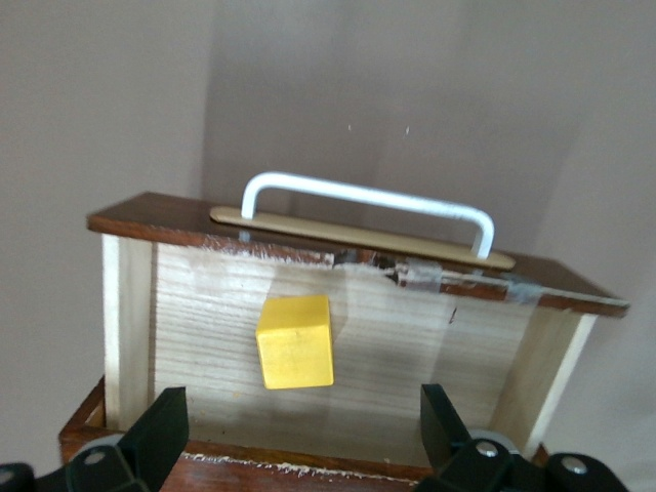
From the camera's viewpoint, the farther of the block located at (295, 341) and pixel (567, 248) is pixel (567, 248).
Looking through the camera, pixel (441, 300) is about 31.1 centimeters away.
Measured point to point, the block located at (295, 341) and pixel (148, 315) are 12.5 centimeters apart.
